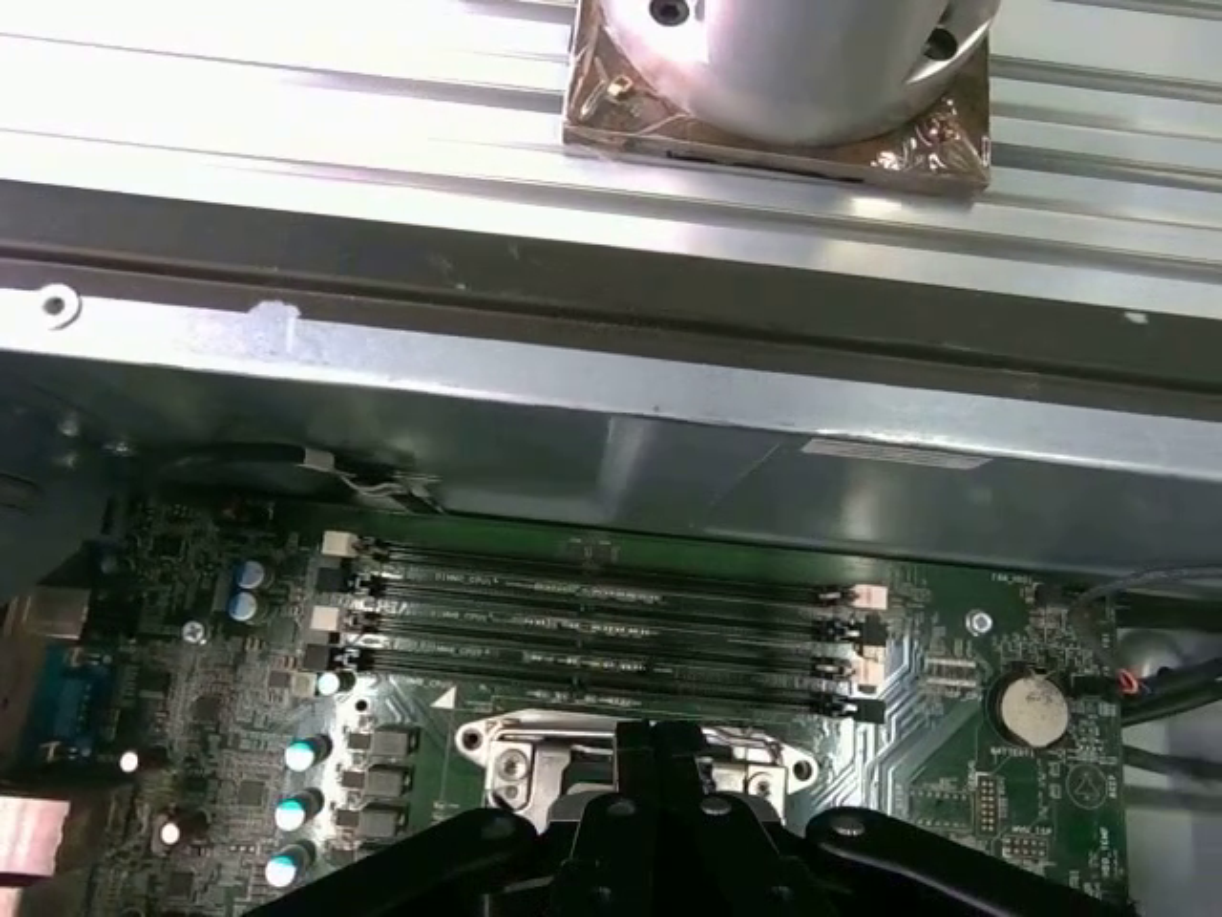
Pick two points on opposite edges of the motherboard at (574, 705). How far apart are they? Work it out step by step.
True span ≈ 29.8 cm
Endpoints: (71, 705), (1117, 705)
Span in the image = 1117 - 71 = 1046 px
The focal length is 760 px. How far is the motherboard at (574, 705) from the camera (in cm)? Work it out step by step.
Distance from the camera = focal length · true span / span in the image = 760 · 29.8 / 1046 = 21.7 cm
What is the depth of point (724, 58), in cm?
25.0
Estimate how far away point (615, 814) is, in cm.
10.8
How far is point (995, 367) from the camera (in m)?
0.083
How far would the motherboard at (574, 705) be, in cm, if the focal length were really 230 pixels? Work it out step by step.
Distance from the camera = focal length · true span / span in the image = 230 · 29.8 / 1046 = 6.6 cm
